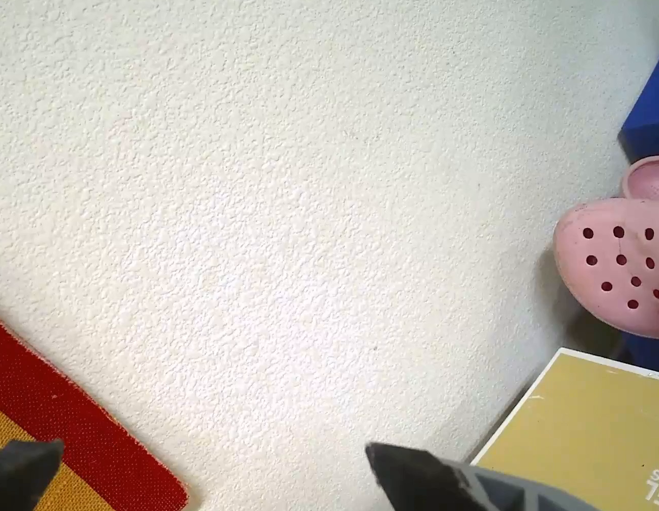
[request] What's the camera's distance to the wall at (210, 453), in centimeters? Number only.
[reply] 32.9
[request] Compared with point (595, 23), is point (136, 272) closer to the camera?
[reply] Yes.
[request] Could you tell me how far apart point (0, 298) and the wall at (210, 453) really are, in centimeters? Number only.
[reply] 17.7
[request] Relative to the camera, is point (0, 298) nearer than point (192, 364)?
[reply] Yes.
